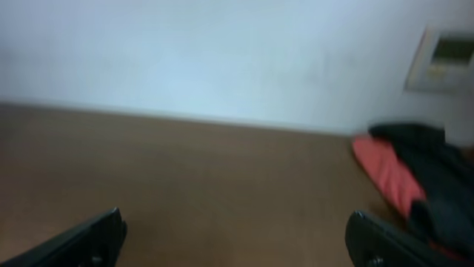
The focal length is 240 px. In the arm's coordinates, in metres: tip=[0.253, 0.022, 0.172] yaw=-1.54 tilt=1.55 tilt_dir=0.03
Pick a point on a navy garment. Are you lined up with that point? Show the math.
Navy garment: pixel (441, 215)
Spot straight below the gripper: below the picture
Offset right in the picture ≈ 0.253 m
Offset up in the picture ≈ 0.144 m
Picture right, in the arm's axes = (cos(yaw), sin(yaw)) = (cos(-1.54), sin(-1.54)) = (0.031, -1.000)
Picture up, in the arm's axes = (-sin(yaw), cos(yaw)) = (1.000, 0.031)
Move = offset right × picture right + offset up × picture up = 0.253 × (0.031, -1.000) + 0.144 × (1.000, 0.031) = (0.152, -0.249) m
New position = tip + move = (0.253, 0.022) + (0.152, -0.249) = (0.405, -0.227) m
Distance to move = √(0.152² + (-0.249)²) = 0.292 m
Lined up (within 0.02 m)? 0.292 ≥ 0.02, so no
